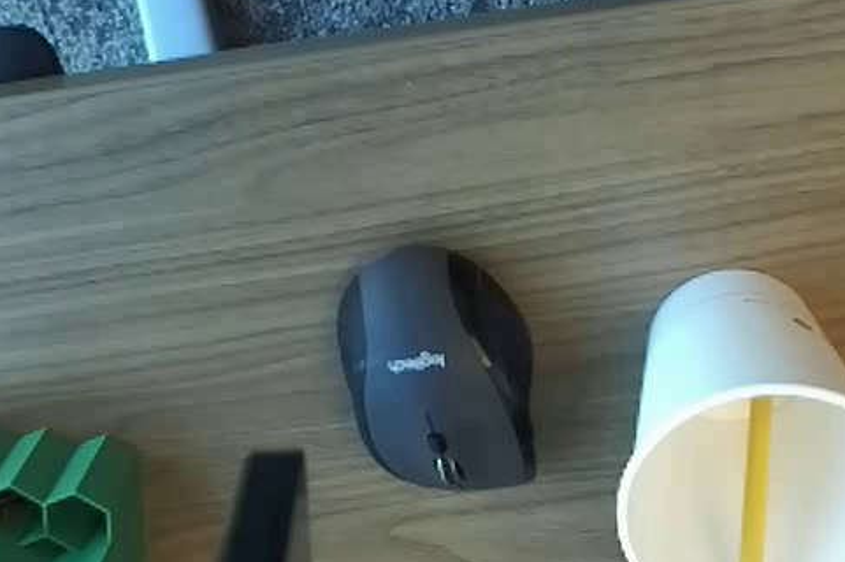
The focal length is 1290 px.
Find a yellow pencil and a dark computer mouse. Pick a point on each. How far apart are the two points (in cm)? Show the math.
Yellow pencil: at (756, 436), depth ≈ 43.1 cm
Dark computer mouse: at (436, 348), depth ≈ 45.2 cm
Gap across the image ≈ 11.1 cm
Depth gap = 45.2 − 43.1 = 2.1 cm
Distance = √(gap across the image² + depth gap²) = √(11.1² + 2.1²) = 11.3 cm
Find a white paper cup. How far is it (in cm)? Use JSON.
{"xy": [740, 345], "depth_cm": 40.5}
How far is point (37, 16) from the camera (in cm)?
126.3
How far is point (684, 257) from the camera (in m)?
0.467
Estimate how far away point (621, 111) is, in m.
0.446
